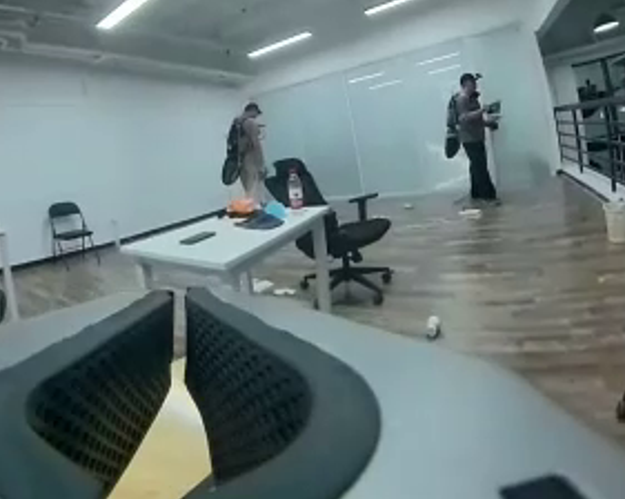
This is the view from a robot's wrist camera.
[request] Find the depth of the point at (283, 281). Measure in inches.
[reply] about 119.0 inches
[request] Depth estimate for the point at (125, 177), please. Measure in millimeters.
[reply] about 4453 millimeters
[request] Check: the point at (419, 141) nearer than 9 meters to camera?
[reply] yes
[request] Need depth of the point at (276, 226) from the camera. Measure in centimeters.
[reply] about 153.5 centimeters
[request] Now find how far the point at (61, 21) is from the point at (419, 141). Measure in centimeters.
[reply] about 594.0 centimeters
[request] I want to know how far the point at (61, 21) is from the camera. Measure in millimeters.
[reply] about 2768 millimeters
